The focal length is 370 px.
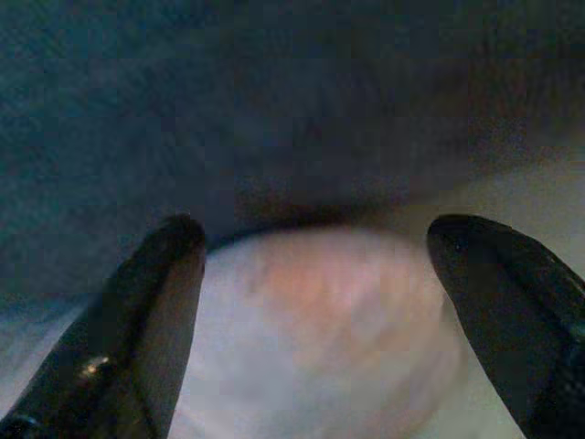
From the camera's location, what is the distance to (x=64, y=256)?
134mm

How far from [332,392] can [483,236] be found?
99mm

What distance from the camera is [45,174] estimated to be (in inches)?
3.76

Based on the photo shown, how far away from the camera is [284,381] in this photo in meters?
0.142

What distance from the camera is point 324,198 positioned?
12.5 cm

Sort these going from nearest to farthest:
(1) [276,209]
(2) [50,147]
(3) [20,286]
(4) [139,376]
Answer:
1. (4) [139,376]
2. (2) [50,147]
3. (1) [276,209]
4. (3) [20,286]

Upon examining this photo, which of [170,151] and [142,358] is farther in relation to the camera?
[170,151]

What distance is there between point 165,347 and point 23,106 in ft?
0.202

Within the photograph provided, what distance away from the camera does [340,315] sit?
0.423 ft

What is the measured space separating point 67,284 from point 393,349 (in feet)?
0.454

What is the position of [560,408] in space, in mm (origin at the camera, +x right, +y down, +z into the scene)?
(45, 33, 61)

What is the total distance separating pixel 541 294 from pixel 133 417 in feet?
0.237

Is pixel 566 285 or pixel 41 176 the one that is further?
pixel 41 176

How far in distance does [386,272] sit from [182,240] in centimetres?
7.4

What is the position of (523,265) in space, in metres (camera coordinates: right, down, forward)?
(0.045, 0.010, 0.069)

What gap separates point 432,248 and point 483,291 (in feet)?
0.076

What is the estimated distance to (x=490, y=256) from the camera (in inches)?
2.98

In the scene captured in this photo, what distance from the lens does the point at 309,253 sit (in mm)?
128

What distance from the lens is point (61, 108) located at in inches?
3.28

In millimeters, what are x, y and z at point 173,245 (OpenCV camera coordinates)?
(-25, 7, 80)

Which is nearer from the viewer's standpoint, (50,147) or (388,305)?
(50,147)

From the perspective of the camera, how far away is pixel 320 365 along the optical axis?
0.451 ft

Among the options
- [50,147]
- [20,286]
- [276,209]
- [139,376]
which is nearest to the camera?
[139,376]
